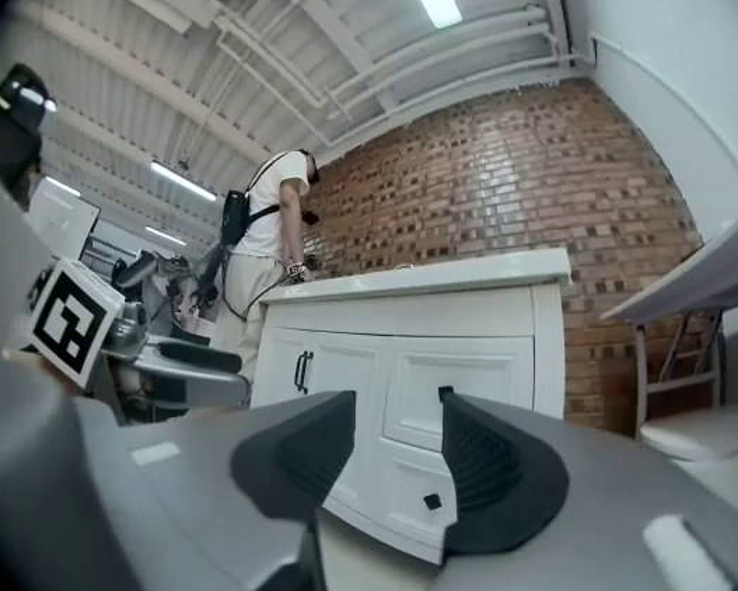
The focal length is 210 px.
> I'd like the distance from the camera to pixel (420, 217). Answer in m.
1.075m
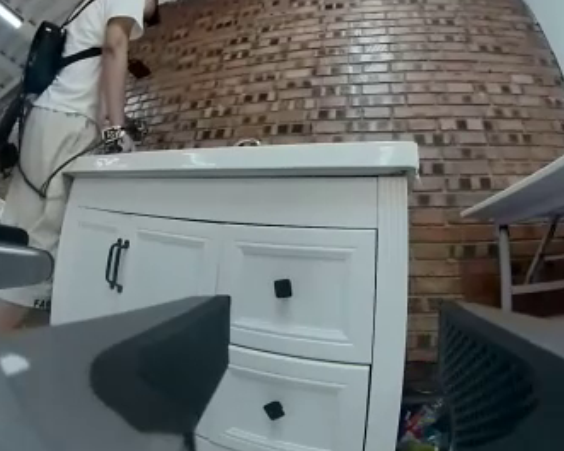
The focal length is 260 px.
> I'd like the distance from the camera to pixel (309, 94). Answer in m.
0.980m
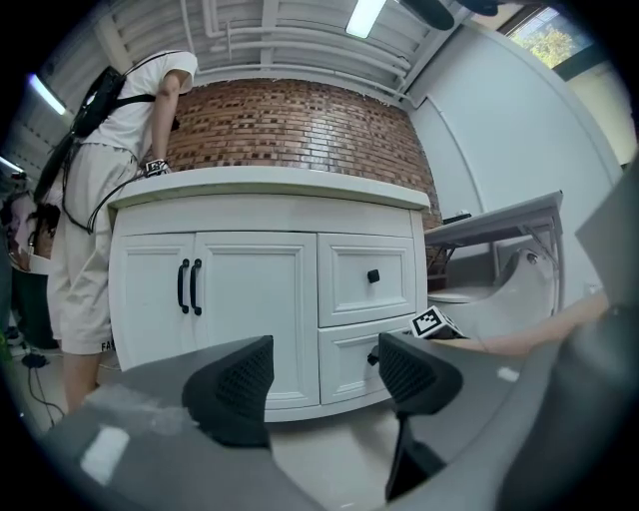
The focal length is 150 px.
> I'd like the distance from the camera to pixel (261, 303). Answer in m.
0.300m
